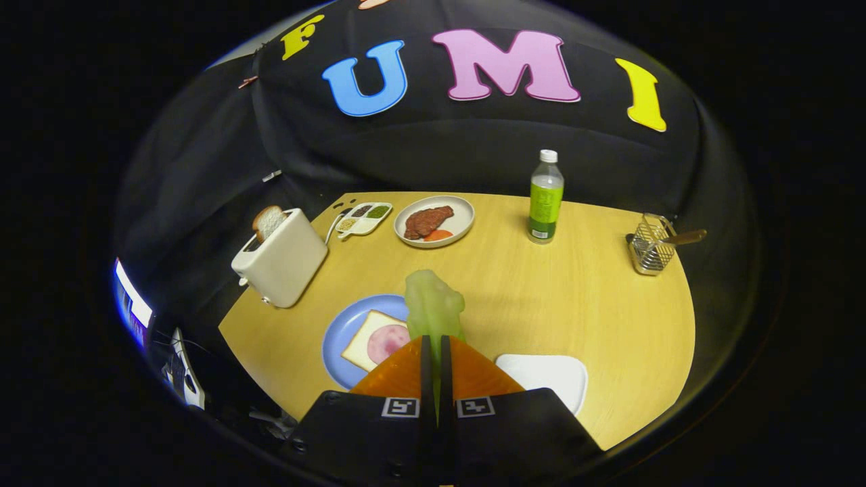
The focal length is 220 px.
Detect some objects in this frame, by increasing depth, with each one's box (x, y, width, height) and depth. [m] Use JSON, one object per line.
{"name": "white bread slice", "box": [341, 310, 66, 62], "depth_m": 0.300}
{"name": "pink ham slice", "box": [367, 325, 43, 40], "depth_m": 0.310}
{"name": "blue plate", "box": [322, 294, 87, 96], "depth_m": 0.337}
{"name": "green plastic bottle", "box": [528, 149, 36, 95], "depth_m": 0.337}
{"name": "white bread slice", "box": [252, 205, 36, 39], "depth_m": 0.374}
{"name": "white toaster", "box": [231, 208, 97, 100], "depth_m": 0.375}
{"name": "brown steak", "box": [404, 206, 50, 33], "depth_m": 0.520}
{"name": "white round plate", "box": [394, 195, 81, 53], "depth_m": 0.541}

